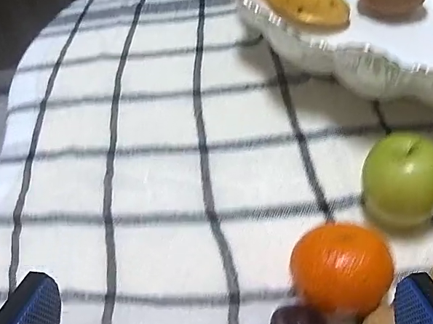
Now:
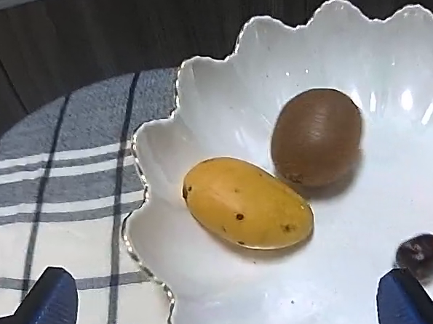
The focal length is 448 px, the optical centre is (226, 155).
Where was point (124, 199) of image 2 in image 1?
[208, 12]
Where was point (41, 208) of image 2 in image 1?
[138, 19]
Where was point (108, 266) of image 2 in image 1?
[194, 43]
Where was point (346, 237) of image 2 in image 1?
[374, 29]
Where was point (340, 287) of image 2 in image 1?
hidden
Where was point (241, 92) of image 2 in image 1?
out of view
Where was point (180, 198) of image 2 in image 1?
out of view
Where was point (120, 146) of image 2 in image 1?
out of view
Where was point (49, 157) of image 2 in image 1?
out of view
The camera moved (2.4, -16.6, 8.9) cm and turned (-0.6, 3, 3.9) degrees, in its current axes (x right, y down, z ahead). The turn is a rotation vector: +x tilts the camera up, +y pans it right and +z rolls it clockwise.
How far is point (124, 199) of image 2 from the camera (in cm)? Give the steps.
Match in image 1: (208, 12)
Lens distortion: too large to triangulate
Depth ≈ 30.8 cm
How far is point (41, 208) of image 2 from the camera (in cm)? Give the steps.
Match in image 1: (138, 19)
Lens distortion: too large to triangulate
Depth ≈ 30.9 cm
